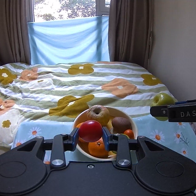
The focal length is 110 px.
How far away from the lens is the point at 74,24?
1220 mm

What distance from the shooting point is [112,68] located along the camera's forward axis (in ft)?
3.745

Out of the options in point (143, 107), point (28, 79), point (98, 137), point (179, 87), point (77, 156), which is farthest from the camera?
point (28, 79)

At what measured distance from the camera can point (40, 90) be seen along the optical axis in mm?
844

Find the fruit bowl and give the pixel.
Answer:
(134, 128)

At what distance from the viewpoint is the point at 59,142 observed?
86 mm

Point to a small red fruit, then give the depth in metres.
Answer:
[90,130], 0.129 metres

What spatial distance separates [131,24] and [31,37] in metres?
1.335

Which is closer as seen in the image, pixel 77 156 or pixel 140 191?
pixel 140 191

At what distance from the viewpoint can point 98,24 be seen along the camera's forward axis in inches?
49.61

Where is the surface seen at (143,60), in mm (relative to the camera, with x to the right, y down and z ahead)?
(622, -523, 1401)

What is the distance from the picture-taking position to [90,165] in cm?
5.9

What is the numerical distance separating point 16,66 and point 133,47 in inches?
59.98

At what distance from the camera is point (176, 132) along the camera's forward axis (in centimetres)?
34.1

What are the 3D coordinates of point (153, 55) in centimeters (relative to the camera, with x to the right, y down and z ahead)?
(71.1, -53.8, 123.3)

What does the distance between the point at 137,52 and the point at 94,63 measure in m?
0.640

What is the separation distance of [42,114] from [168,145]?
0.675 meters

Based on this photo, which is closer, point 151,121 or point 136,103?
point 151,121

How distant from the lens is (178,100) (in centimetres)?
88.6
